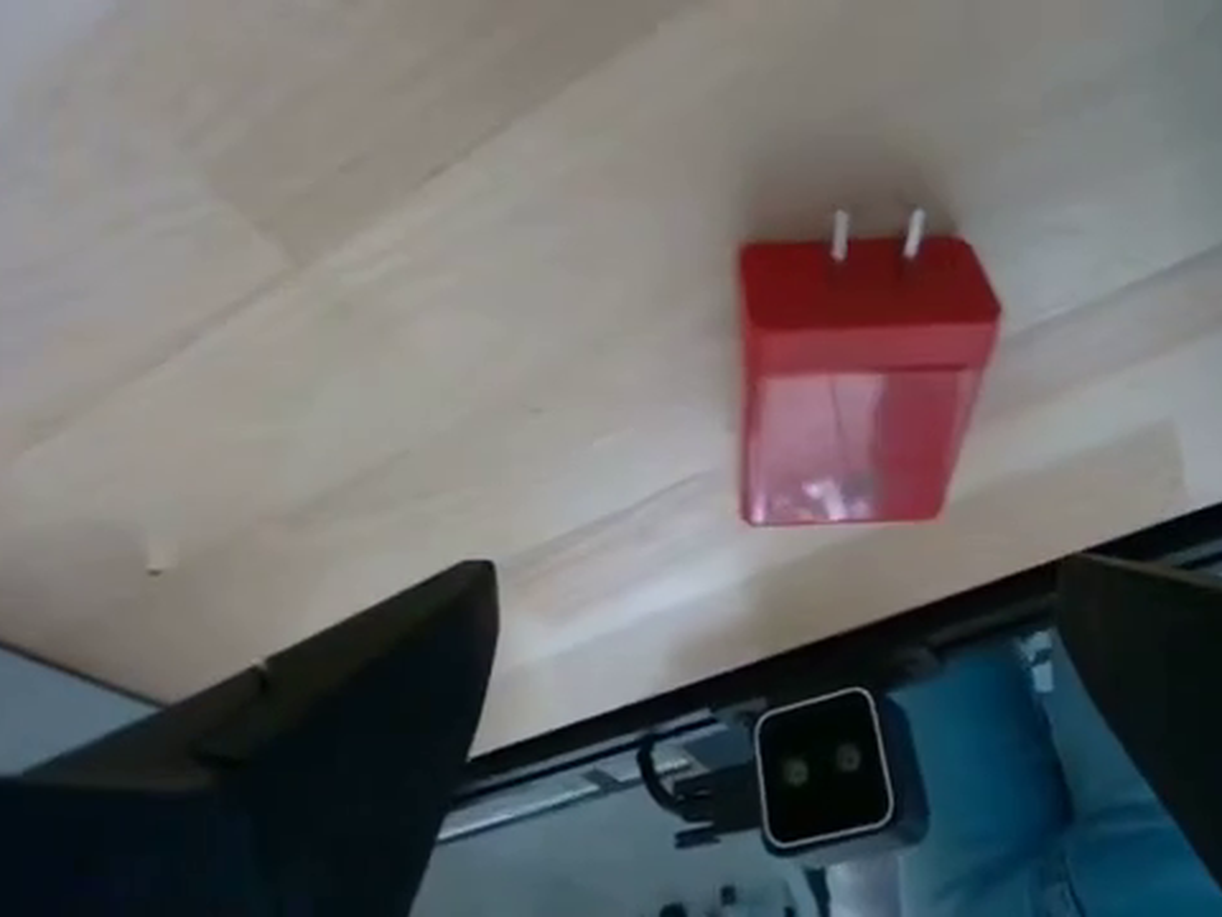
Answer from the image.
How far does the red block lie from the point of view of this shot? 5.6 inches
How wide is the red block where the fingers would close on it? 1.7 inches
